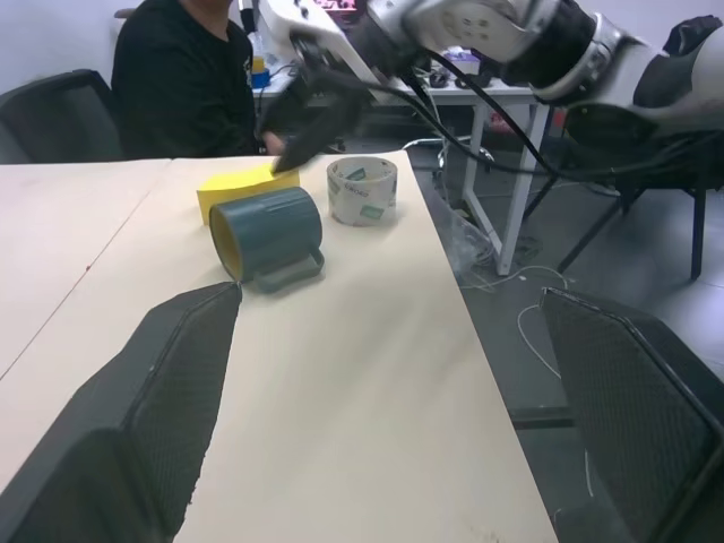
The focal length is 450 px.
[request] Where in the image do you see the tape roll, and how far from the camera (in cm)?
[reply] (363,190), 55 centimeters
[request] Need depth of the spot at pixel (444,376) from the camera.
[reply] 37 centimeters
